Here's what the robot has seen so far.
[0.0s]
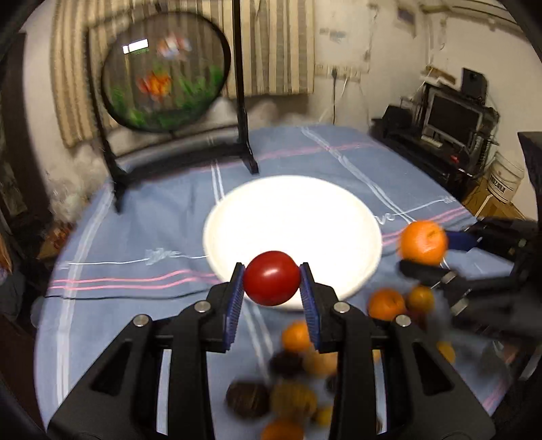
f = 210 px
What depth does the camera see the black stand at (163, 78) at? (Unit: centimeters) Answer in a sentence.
Seen from the camera, the black stand at (163, 78) lies at a depth of 32.6 cm.
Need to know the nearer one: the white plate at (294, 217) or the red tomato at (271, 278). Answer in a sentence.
Depth-wise, of the white plate at (294, 217) and the red tomato at (271, 278), the nearer is the red tomato.
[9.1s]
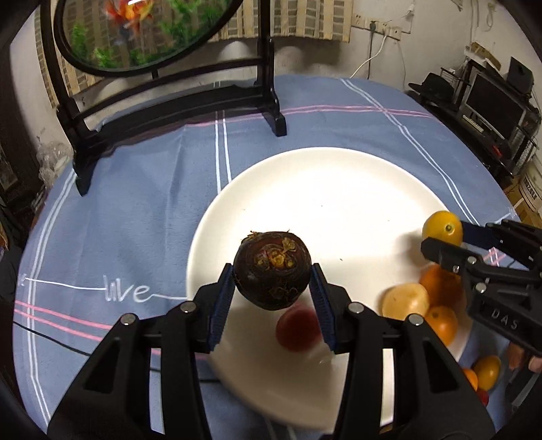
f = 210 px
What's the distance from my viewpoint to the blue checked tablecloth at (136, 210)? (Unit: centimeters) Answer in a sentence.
The camera depth at the blue checked tablecloth at (136, 210) is 20.0 cm.
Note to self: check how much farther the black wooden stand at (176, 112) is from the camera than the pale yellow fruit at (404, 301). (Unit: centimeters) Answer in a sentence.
The distance from the camera to the black wooden stand at (176, 112) exceeds that to the pale yellow fruit at (404, 301) by 16.4 cm.
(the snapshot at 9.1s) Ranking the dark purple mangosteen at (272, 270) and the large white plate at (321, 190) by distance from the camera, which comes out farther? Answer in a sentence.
Of the dark purple mangosteen at (272, 270) and the large white plate at (321, 190), the camera is farther from the large white plate.
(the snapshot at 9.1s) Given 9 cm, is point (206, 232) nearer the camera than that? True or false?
false
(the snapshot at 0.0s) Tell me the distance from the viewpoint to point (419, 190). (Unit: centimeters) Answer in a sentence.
From where the picture was taken, point (419, 190) is about 39.3 cm away.
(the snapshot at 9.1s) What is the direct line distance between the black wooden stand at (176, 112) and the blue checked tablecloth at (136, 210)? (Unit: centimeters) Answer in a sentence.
From the black wooden stand at (176, 112) to the blue checked tablecloth at (136, 210) it is 17.5 cm.
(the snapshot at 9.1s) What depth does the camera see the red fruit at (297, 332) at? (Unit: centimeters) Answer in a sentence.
The photo places the red fruit at (297, 332) at a depth of 11.2 cm.
